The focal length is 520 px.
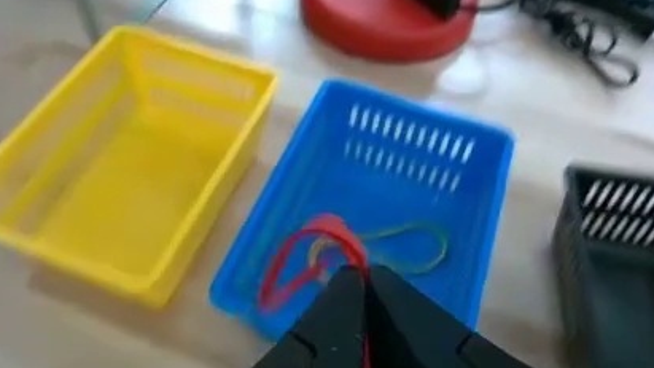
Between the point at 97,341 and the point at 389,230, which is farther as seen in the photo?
the point at 389,230

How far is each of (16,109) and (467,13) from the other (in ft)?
1.116

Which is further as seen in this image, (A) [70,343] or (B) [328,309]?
(A) [70,343]

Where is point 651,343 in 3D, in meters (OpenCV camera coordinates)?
(0.180, 0.088, 0.280)

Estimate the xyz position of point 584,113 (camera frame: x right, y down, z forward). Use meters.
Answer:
(0.193, -0.052, 0.389)

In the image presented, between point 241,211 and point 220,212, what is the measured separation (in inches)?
0.54

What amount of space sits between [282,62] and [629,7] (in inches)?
11.57

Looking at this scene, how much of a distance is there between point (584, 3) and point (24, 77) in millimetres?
456

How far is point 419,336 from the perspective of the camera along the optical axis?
2.92 inches

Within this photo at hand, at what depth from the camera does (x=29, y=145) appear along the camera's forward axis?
27.8 centimetres

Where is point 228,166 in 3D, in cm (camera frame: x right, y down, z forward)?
(-5.2, -0.9, 27.2)

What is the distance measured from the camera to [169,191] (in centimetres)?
32.1

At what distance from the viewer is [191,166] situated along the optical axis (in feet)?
1.095

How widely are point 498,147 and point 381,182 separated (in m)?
0.077

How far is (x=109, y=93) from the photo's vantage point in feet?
1.069

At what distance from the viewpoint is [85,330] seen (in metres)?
0.270

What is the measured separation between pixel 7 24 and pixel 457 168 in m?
0.361

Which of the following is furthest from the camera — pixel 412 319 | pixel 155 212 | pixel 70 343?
pixel 155 212

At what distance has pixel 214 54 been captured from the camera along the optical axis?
314 mm

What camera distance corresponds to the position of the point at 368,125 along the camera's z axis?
1.037 ft

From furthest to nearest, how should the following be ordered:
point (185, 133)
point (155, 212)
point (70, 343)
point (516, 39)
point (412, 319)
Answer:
point (516, 39), point (185, 133), point (155, 212), point (70, 343), point (412, 319)

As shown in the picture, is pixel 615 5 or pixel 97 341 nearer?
pixel 97 341

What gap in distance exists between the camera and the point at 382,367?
8.9 centimetres
